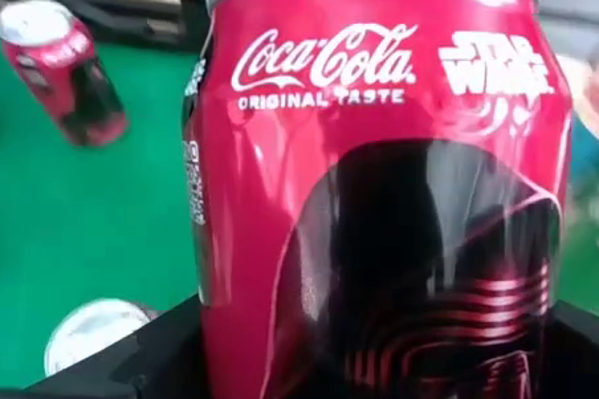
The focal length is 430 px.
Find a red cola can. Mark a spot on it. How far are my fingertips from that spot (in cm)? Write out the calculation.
Where the fingertips would meet: pixel (377, 299), depth ≈ 10.9 cm
Red cola can: pixel (48, 40), depth ≈ 34.4 cm
Ahead = object depth - fingertip depth = 34.4 - 10.9 = 23.5 cm
Right of the fingertips ≈ -24.2 cm
Down from the fingertips ≈ -16.8 cm
Distance = sqrt(ahead^2 + right^2 + down^2) = sqrt(23.5^2 + (-24.2)^2 + (-16.8)^2) = 37.7 cm
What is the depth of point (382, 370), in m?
0.061
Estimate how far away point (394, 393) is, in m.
0.061
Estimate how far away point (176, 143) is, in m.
0.458
